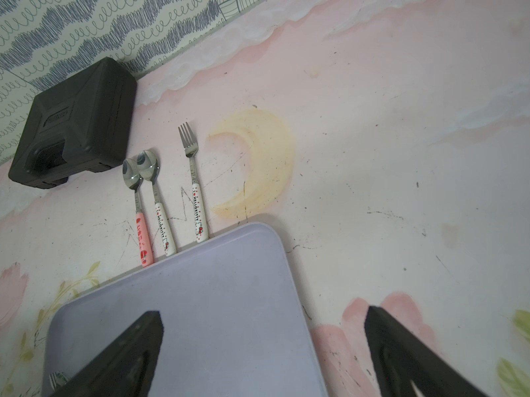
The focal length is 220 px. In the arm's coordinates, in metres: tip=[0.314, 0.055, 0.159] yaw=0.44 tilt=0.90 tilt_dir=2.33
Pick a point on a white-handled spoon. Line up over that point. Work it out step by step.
White-handled spoon: pixel (148, 164)
Going straight down, the gripper lands at: (314, 304)
Gap right in the picture: about -0.246 m
Gap up in the picture: about 0.183 m
Picture right, in the arm's axes = (cos(yaw), sin(yaw)) = (cos(0.44), sin(0.44)) = (0.905, 0.426)
Picture up, in the arm's axes = (-sin(yaw), cos(yaw)) = (-0.426, 0.905)
Move = gap right * picture right + gap up * picture up = -0.246 * (0.905, 0.426) + 0.183 * (-0.426, 0.905) = (-0.301, 0.061) m
Goal = tip + move = (0.314, 0.055) + (-0.301, 0.061) = (0.013, 0.116) m
Length of the move = sqrt((-0.301)^2 + 0.061^2) = 0.307 m
Already lined up (within 0.02 m)? 0.307 >= 0.02, so no
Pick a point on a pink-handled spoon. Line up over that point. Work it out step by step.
Pink-handled spoon: pixel (133, 179)
Going straight down, the gripper lands at: (314, 304)
Gap right in the picture: about -0.281 m
Gap up in the picture: about 0.166 m
Picture right, in the arm's axes = (cos(yaw), sin(yaw)) = (cos(0.44), sin(0.44)) = (0.905, 0.426)
Picture up, in the arm's axes = (-sin(yaw), cos(yaw)) = (-0.426, 0.905)
Move = gap right * picture right + gap up * picture up = -0.281 * (0.905, 0.426) + 0.166 * (-0.426, 0.905) = (-0.325, 0.031) m
Goal = tip + move = (0.314, 0.055) + (-0.325, 0.031) = (-0.011, 0.086) m
Length of the move = sqrt((-0.325)^2 + 0.031^2) = 0.326 m
Already lined up (within 0.02 m)? 0.326 >= 0.02, so no
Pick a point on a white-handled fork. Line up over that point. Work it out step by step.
White-handled fork: pixel (191, 161)
Going straight down, the gripper lands at: (314, 304)
Gap right in the picture: about -0.169 m
Gap up in the picture: about 0.179 m
Picture right, in the arm's axes = (cos(yaw), sin(yaw)) = (cos(0.44), sin(0.44)) = (0.905, 0.426)
Picture up, in the arm's axes = (-sin(yaw), cos(yaw)) = (-0.426, 0.905)
Move = gap right * picture right + gap up * picture up = -0.169 * (0.905, 0.426) + 0.179 * (-0.426, 0.905) = (-0.229, 0.090) m
Goal = tip + move = (0.314, 0.055) + (-0.229, 0.090) = (0.085, 0.145) m
Length of the move = sqrt((-0.229)^2 + 0.090^2) = 0.246 m
Already lined up (within 0.02 m)? 0.246 >= 0.02, so no
